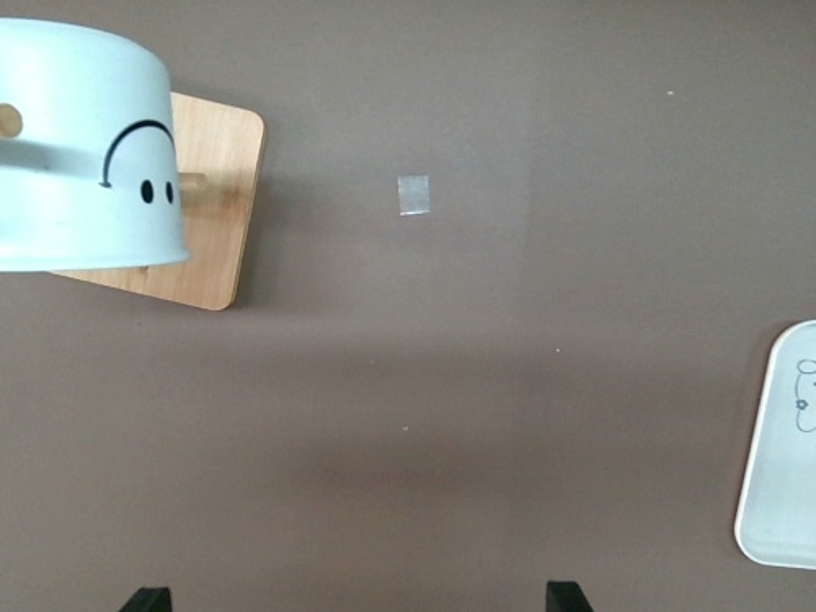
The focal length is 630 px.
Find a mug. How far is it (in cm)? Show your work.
Pixel: (77, 193)
Edges: (31, 20), (31, 270)
Apparent size = 270 - 20 = 250 px
Physical size ≈ 8.7 cm
Distance = focal length * physical size / apparent size = 630 * 8.7 / 250 = 21.9 cm
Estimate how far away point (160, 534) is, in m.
0.557
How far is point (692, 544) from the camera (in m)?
0.559
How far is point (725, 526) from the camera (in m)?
0.556
